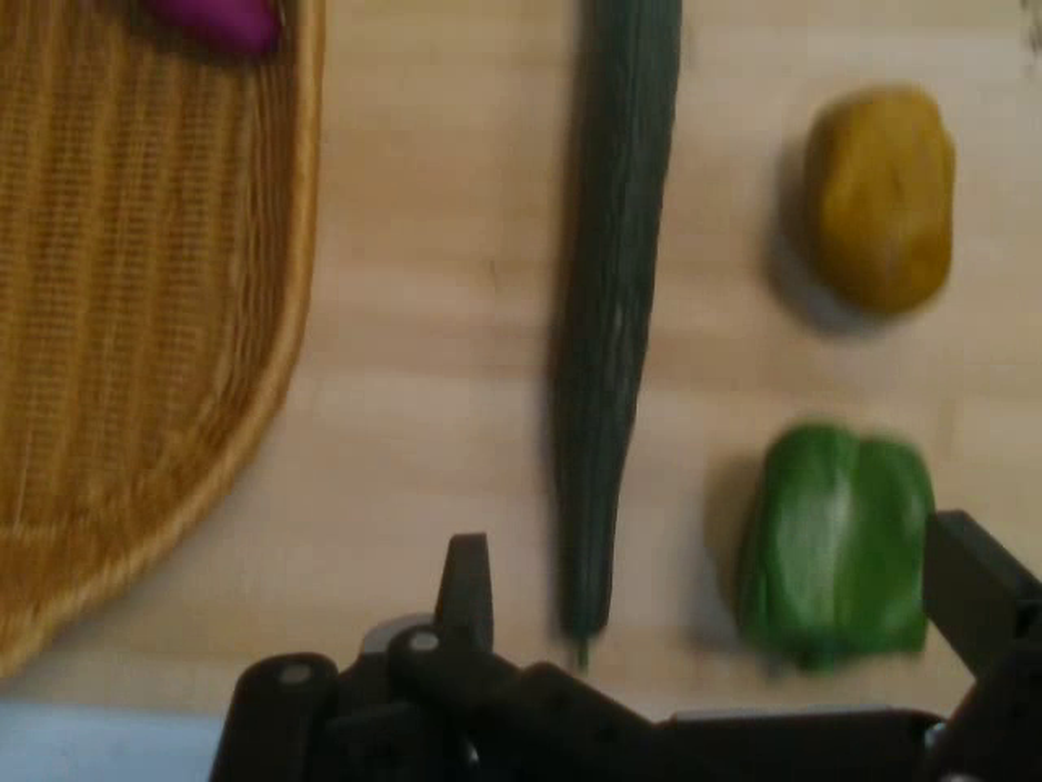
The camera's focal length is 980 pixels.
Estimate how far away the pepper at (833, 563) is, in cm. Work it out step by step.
True size ≈ 9.3 cm
Edges: (827, 670), (841, 426)
Size in pixels = √((841 − 827)² + (670 − 426)²) = 244 px
Distance = focal length × true size ÷ size in pixels = 980 × 9.3 ÷ 244 = 37.4 cm
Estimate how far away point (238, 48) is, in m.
0.43
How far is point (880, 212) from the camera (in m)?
0.38
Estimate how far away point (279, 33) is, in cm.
42.9
